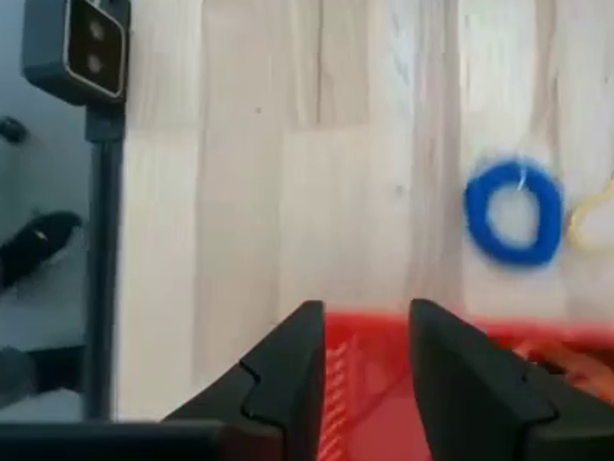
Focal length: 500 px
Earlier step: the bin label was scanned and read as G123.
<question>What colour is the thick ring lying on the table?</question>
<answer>Blue.</answer>
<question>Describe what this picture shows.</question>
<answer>A gripper with two dark fingers is over a red container at the edge of a light wooden table, with a blue ring and part of a yellowish loop lying on the table beyond it.</answer>
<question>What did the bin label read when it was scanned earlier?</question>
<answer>The bin label read G123.</answer>
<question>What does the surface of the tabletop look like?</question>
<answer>It has a pale wood grain with visible seams between joined strips.</answer>
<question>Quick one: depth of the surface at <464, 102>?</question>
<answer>254 millimeters</answer>
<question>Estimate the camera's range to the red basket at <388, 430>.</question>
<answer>243 millimeters</answer>
